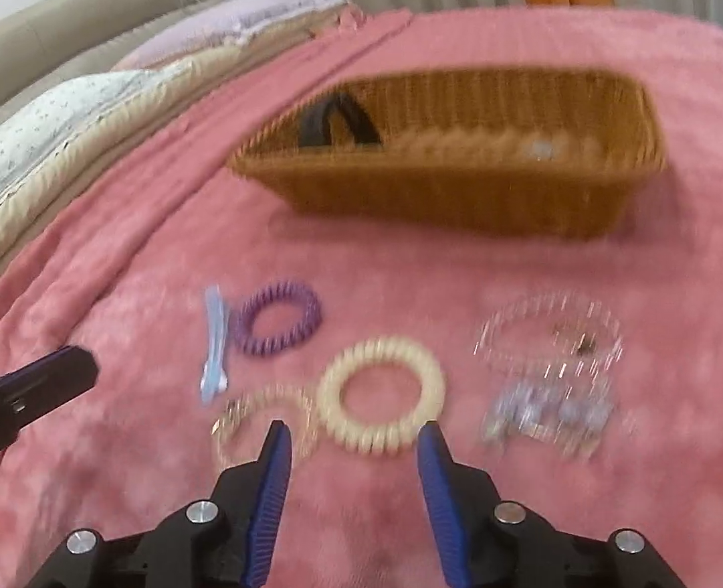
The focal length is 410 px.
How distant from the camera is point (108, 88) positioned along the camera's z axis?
0.563 m

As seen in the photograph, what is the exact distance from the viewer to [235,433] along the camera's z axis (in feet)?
0.594

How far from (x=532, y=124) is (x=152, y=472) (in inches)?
14.27

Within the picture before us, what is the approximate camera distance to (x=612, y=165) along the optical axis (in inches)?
6.05

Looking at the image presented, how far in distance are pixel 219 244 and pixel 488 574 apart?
1.008 ft

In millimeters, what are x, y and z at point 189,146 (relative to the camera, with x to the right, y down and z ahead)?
(-252, -225, 550)

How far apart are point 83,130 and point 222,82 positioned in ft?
1.049

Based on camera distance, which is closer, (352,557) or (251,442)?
(352,557)

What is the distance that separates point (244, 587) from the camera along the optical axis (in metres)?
0.059

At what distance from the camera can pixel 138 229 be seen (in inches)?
14.92

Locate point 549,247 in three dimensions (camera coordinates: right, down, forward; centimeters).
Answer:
(10.4, -2.8, 21.2)

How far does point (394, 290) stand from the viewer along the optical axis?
0.730ft

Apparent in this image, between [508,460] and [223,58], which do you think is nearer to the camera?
[508,460]

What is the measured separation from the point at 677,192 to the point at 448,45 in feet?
1.991

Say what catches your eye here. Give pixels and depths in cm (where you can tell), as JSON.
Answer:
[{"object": "purple coil ring", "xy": [277, 319]}, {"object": "blue hair clip", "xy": [215, 346], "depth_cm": 23.1}, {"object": "gold bracelet", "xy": [242, 423]}, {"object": "wicker basket", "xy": [459, 189], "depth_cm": 21.1}, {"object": "cream coil ring", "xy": [382, 393]}, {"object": "headboard", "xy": [45, 41]}]

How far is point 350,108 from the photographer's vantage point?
286mm

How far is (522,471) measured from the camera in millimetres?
132

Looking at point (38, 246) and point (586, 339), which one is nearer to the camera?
point (586, 339)
